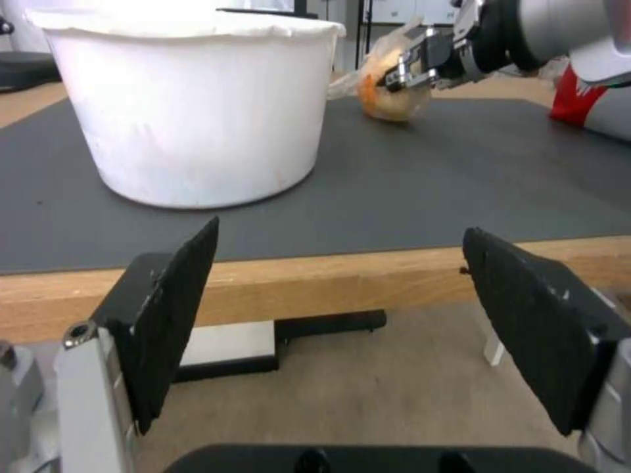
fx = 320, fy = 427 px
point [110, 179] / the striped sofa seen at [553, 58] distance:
not in the image
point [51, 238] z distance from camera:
203 mm
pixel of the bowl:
[190, 98]
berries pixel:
not found
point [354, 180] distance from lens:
296 mm
